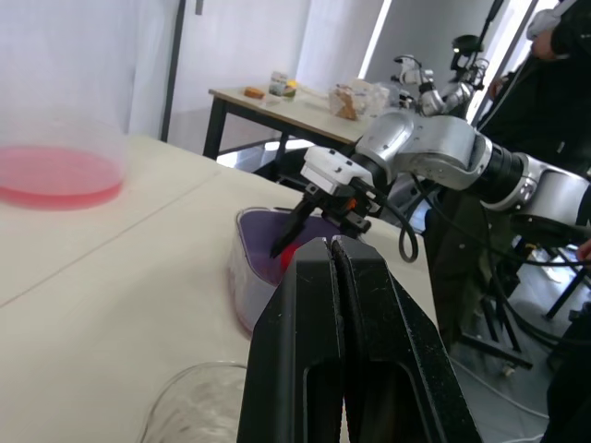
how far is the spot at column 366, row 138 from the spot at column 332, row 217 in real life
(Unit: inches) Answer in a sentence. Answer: I'd say 3.6 inches.
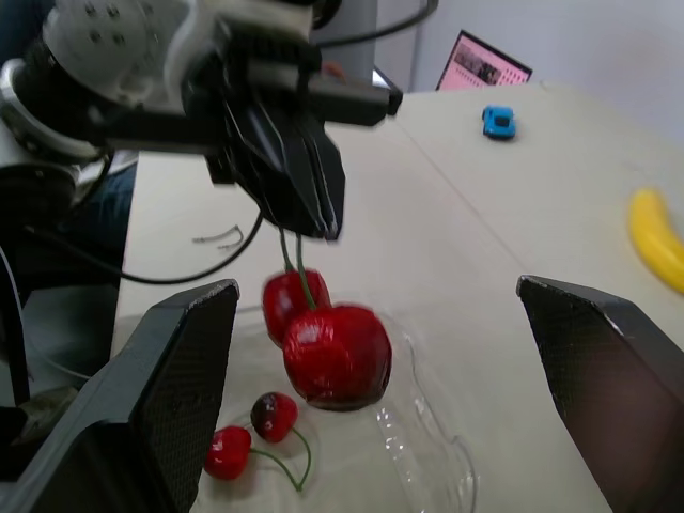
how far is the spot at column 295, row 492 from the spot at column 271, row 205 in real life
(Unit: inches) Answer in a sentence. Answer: I'd say 8.6 inches.
